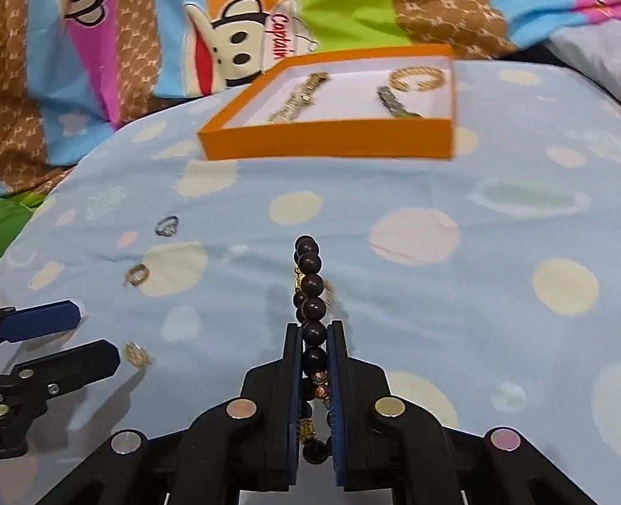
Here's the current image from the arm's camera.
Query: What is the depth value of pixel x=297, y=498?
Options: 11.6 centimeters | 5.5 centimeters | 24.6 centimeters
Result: 11.6 centimeters
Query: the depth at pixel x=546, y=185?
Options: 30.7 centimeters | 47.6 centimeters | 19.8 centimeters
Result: 19.8 centimeters
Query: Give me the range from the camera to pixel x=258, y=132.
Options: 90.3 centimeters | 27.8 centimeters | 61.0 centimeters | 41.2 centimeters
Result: 27.8 centimeters
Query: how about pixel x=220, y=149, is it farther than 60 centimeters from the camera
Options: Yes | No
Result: No
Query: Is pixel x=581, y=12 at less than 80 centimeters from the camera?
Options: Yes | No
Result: Yes
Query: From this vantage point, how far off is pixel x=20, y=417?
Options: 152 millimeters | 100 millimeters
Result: 100 millimeters
